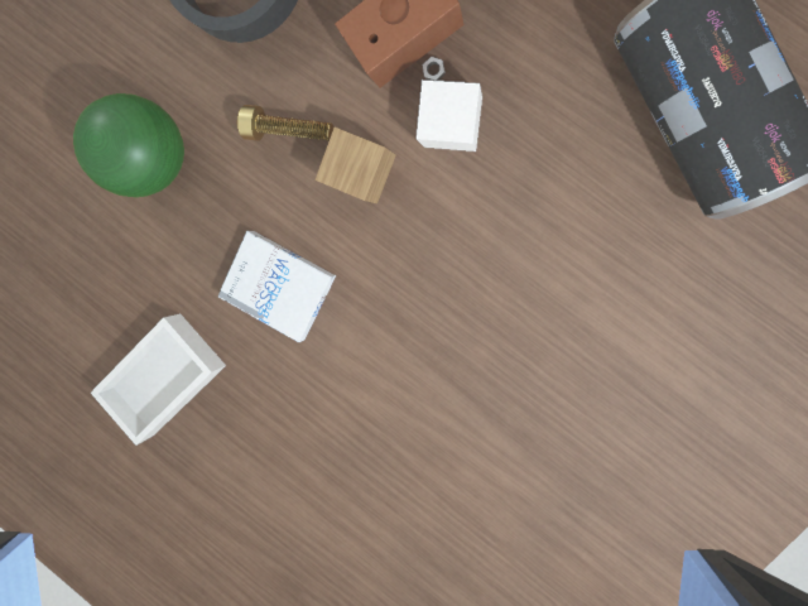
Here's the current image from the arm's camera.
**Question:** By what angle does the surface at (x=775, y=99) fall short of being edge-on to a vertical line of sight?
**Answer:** 72 degrees

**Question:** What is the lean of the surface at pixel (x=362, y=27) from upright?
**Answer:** 90 degrees

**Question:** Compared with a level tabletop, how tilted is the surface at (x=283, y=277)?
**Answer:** 0 degrees

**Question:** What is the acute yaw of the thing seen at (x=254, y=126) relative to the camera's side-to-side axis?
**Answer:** 8 degrees

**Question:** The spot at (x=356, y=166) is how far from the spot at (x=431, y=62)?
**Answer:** 3 inches

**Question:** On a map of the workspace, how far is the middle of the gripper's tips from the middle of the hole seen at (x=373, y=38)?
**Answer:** 7 inches

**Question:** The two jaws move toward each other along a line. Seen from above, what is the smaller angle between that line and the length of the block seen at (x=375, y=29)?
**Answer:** 34 degrees

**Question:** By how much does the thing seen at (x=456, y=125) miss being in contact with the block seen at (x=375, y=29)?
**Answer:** 1 inch

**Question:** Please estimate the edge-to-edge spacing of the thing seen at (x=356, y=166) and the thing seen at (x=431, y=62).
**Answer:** 2 inches

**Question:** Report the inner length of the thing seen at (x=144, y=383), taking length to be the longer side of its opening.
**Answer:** 3 inches

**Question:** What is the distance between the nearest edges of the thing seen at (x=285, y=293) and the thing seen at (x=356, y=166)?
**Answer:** 2 inches

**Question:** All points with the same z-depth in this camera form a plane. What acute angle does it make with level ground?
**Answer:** 12 degrees

